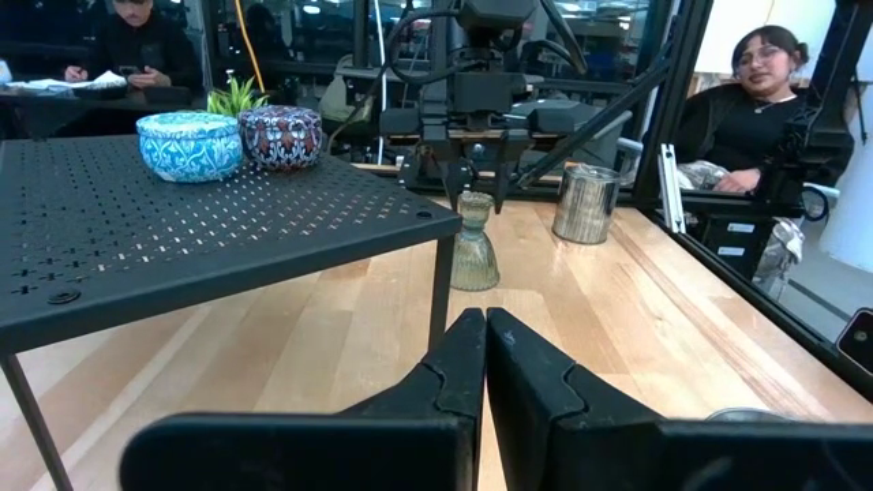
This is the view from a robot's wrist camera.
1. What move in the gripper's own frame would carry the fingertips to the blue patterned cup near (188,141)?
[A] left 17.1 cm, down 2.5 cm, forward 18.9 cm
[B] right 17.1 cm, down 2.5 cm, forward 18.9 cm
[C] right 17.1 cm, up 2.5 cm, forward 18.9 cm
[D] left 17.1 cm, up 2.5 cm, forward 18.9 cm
[D]
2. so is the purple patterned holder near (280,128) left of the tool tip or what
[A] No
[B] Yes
[B]
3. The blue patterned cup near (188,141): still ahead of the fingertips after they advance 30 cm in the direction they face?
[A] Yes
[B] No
[B]
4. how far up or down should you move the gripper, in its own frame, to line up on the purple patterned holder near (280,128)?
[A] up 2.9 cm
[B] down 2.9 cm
[A]
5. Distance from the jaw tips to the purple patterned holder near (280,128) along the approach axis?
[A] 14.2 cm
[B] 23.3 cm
[B]
